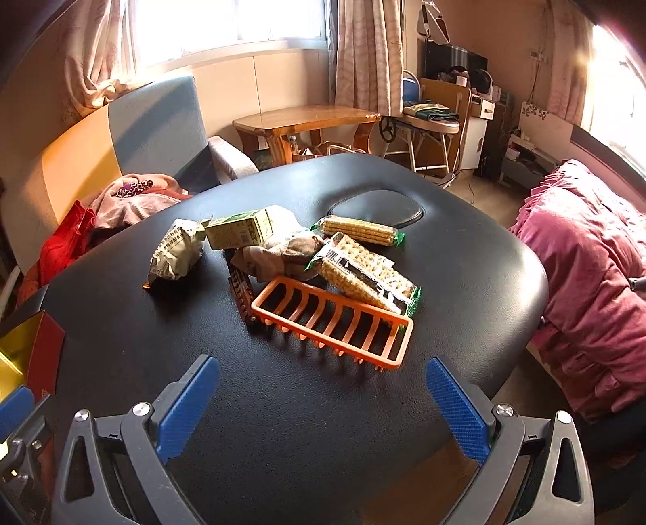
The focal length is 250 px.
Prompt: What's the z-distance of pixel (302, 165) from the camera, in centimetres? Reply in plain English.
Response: I'd say 51.1 cm.

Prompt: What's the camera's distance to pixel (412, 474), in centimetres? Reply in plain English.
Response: Depth: 13.5 cm.

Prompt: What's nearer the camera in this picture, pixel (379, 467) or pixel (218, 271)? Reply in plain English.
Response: The closer one is pixel (379, 467).

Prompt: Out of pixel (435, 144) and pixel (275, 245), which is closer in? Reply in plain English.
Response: It looks like pixel (275, 245) is nearer.

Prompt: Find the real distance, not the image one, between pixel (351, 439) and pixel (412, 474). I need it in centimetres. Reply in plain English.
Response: It comes to 5.7 cm.

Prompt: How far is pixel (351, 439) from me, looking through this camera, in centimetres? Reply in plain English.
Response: Roughly 15.9 cm.

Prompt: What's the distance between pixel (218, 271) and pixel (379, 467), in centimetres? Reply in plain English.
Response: Straight line: 27.2 cm.

